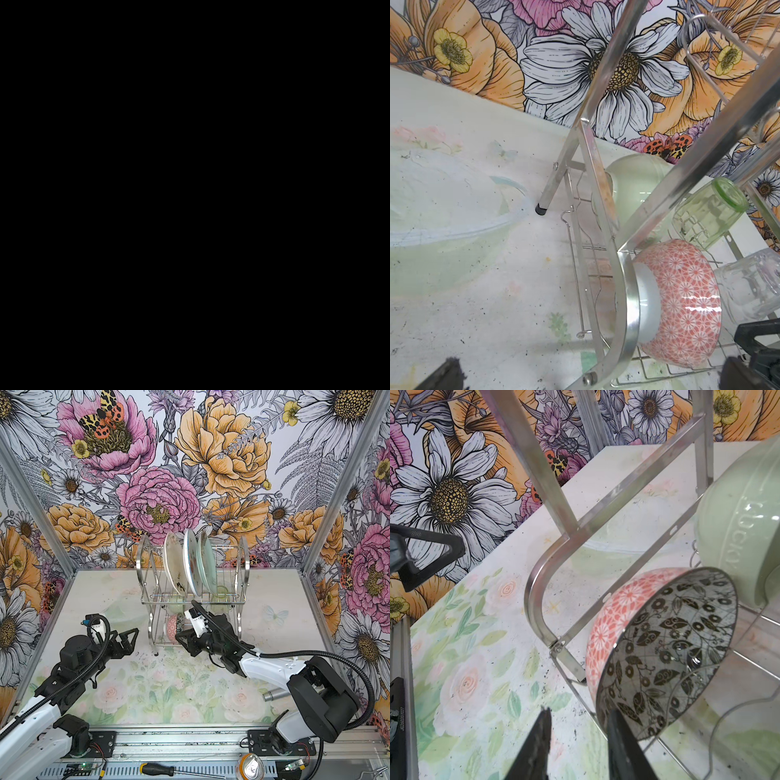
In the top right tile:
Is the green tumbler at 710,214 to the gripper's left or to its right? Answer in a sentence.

The lateral correction needed for the green tumbler at 710,214 is to the right.

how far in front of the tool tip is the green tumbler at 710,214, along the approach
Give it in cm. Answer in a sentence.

The forward offset of the green tumbler at 710,214 from the gripper's fingertips along the tool axis is 29.0 centimetres.

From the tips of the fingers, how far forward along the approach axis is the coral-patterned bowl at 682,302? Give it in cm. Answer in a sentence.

Depth-wise, along the approach, the coral-patterned bowl at 682,302 lies in front of the fingers by 9.8 centimetres.

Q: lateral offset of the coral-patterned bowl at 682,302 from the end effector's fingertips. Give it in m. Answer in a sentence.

Relative to the jaws, the side-to-side position of the coral-patterned bowl at 682,302 is 0.073 metres to the right.

